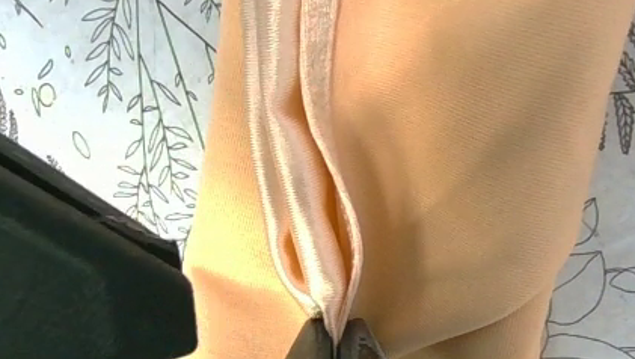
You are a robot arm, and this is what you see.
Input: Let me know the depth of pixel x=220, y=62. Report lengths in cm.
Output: 14.6 cm.
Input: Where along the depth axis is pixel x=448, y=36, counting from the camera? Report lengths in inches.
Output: 4.8 in.
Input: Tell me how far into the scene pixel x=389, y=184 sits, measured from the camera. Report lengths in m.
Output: 0.129 m.
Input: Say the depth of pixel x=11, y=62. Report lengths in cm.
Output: 18.4 cm.
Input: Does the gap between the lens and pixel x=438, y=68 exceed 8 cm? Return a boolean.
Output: True
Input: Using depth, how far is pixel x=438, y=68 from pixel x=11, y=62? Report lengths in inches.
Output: 4.8 in.
